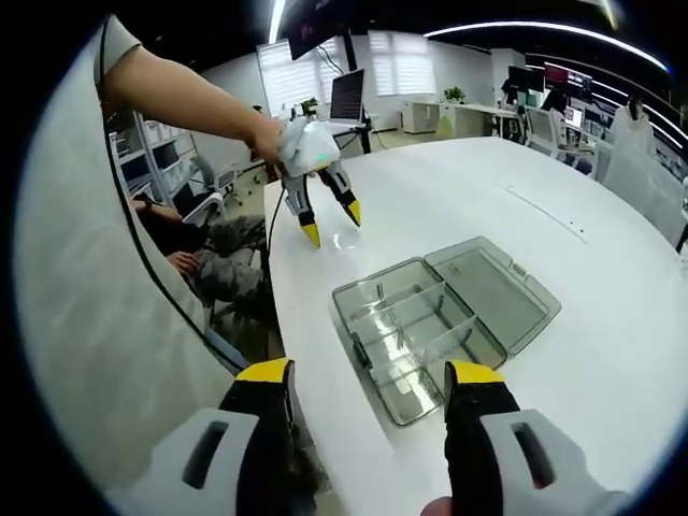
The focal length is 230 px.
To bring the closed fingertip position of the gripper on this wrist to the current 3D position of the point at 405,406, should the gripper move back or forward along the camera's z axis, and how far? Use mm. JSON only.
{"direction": "forward", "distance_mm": 57}

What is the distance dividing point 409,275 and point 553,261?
26.4cm

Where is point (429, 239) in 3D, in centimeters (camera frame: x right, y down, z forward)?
(11.4, -3.7, 36.9)

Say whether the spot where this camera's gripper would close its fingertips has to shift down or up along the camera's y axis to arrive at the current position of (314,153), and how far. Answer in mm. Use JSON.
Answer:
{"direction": "up", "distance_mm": 187}

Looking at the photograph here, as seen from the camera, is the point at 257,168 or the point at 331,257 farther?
the point at 257,168

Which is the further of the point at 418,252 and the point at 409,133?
the point at 409,133

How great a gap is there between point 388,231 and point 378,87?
466.9 centimetres

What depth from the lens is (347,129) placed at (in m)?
0.765

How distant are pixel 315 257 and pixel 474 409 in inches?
13.39

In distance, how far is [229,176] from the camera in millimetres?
2534

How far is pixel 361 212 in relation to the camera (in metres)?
0.465

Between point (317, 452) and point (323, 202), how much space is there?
1.625 ft

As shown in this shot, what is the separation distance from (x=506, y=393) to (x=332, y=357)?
20.3 cm

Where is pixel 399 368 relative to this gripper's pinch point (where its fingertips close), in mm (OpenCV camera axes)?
(25, 47, 69)

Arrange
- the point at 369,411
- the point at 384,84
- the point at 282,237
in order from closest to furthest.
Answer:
the point at 369,411
the point at 282,237
the point at 384,84

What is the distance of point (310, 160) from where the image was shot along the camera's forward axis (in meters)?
0.252

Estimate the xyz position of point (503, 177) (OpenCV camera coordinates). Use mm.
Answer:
(410, -240, 530)

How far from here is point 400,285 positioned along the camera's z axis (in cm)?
28.8

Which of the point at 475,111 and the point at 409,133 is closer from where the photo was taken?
the point at 475,111

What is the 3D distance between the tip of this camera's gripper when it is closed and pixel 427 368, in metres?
0.117

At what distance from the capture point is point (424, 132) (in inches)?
157.73

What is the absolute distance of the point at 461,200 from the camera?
0.453 metres

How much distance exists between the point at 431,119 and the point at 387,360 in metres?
4.909

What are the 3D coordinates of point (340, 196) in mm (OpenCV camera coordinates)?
(-34, -105, 355)

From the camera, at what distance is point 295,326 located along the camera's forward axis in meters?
0.278

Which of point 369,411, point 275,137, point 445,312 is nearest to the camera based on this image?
point 369,411

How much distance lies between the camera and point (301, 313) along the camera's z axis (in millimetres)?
292
